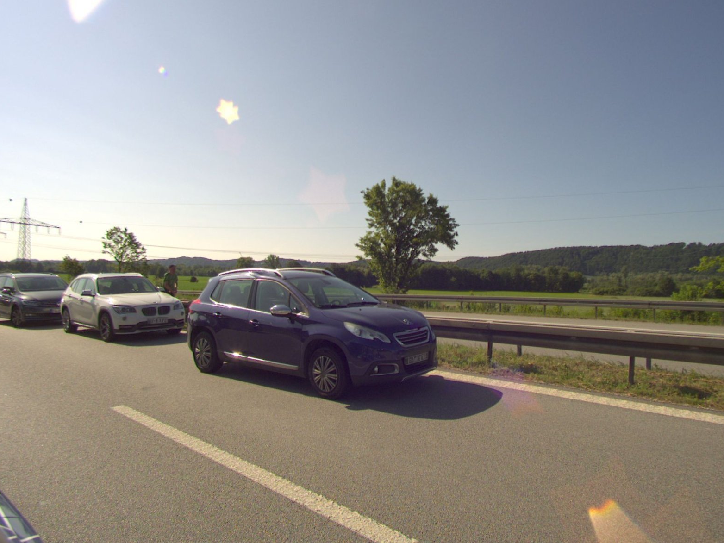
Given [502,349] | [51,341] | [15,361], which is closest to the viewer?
[15,361]

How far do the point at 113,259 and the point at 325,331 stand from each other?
67308 mm

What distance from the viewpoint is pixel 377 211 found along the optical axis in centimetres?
3039

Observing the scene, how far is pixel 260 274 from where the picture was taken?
6.45 meters

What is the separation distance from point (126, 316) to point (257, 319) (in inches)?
219

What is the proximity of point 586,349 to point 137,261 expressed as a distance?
7038 centimetres

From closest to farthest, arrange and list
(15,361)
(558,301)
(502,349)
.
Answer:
(15,361)
(502,349)
(558,301)

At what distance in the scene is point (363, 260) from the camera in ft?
102

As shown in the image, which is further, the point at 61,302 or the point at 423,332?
the point at 61,302

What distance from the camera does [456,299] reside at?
883 inches

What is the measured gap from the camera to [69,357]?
8561 millimetres

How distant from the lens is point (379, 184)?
30.7 m

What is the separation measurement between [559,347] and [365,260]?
24984mm

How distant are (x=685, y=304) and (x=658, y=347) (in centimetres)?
1330

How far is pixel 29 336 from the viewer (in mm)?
11793

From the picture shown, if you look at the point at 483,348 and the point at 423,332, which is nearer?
the point at 423,332

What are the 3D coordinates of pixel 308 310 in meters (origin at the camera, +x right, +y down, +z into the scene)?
(-0.65, 0.46, 5.63)

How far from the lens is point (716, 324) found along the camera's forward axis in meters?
15.7

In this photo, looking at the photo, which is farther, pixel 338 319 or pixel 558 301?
pixel 558 301

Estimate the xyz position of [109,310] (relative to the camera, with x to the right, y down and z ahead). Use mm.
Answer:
(-5631, 842, 10275)

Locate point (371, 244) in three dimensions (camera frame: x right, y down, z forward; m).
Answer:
(0.61, -1.71, 30.06)

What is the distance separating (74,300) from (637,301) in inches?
727

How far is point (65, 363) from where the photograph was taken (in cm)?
798
